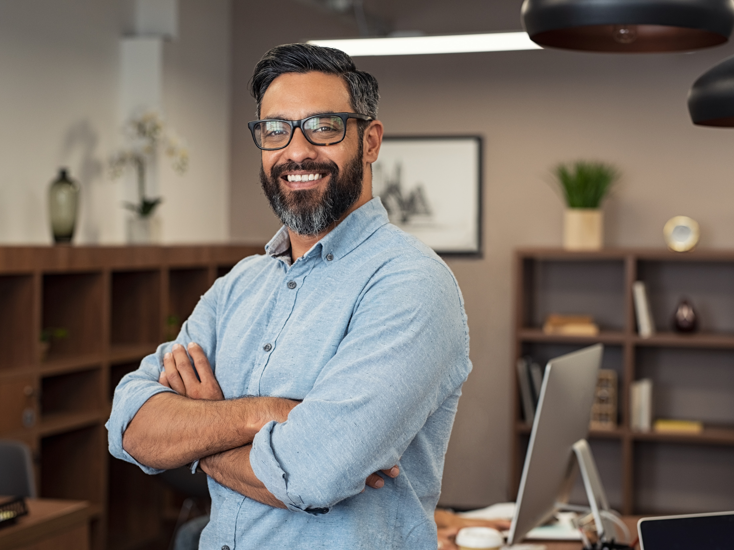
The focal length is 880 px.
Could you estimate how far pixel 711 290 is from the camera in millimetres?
5292

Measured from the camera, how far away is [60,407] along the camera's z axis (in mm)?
4327

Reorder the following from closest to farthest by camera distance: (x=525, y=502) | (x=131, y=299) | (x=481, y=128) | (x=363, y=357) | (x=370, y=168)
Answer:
(x=363, y=357), (x=370, y=168), (x=525, y=502), (x=131, y=299), (x=481, y=128)

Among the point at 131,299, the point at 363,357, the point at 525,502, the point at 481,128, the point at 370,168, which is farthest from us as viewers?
the point at 481,128

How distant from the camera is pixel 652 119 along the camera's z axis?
17.7 ft

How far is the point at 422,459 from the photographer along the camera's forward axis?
157 cm

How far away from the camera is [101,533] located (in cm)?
429

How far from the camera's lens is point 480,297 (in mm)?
5673

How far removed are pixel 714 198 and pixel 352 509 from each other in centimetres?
444

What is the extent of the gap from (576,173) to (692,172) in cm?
74

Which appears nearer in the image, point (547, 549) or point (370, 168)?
point (370, 168)

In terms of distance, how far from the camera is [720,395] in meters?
5.30

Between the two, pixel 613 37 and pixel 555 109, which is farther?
pixel 555 109

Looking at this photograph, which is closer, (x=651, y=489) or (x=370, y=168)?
(x=370, y=168)

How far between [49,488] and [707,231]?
3.96 meters

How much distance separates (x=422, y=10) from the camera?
574 centimetres

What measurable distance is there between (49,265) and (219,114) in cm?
238

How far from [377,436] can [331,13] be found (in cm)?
452

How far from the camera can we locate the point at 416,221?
18.9 feet

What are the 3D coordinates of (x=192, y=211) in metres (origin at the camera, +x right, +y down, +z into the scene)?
(-1.12, -0.41, 5.67)

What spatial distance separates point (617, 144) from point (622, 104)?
0.84 ft

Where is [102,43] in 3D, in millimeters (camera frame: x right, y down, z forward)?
(-1479, -1298, 4956)

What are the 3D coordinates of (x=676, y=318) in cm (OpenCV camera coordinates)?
(181, 26, 514)
